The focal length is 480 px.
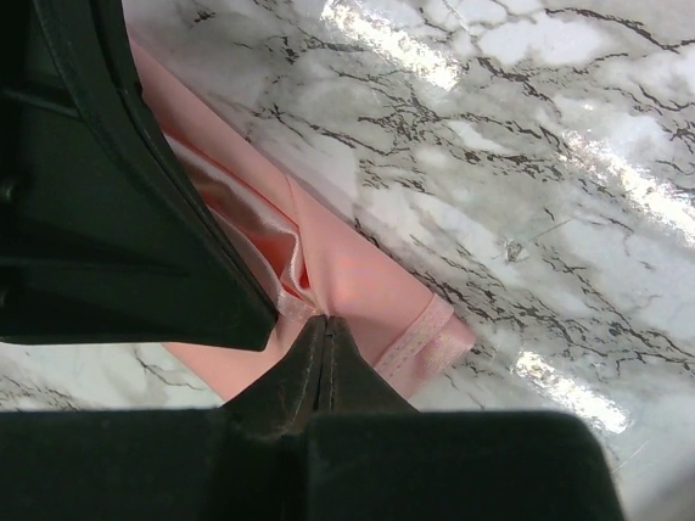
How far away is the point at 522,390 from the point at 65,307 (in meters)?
0.148

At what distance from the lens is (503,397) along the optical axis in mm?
169

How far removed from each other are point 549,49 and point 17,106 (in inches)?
5.52

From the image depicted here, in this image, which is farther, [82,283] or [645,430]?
[645,430]

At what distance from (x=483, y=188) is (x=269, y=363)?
0.095 metres

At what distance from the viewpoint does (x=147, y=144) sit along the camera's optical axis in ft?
0.403

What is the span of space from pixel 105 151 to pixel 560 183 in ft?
0.419

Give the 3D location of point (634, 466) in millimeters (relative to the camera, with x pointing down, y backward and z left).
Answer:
(71, -162, -99)

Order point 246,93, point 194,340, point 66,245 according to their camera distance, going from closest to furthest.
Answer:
1. point 66,245
2. point 194,340
3. point 246,93

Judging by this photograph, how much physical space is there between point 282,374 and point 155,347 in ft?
0.425

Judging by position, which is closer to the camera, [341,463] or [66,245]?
[341,463]

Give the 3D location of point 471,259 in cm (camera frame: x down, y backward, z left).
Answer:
(0.0, -16.1, -4.2)

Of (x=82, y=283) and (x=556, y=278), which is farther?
(x=556, y=278)

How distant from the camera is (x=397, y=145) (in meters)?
0.158

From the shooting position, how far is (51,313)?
12.8 cm

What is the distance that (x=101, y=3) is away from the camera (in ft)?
0.363

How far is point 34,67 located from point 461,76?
0.374 feet

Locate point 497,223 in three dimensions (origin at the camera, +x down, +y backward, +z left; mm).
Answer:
(-12, -156, -49)

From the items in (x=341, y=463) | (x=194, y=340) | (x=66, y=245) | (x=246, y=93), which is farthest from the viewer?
(x=246, y=93)

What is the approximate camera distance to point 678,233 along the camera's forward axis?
5.60 inches

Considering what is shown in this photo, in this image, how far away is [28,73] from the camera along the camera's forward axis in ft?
0.340

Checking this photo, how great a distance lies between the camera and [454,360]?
171mm

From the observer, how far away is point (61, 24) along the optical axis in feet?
0.303
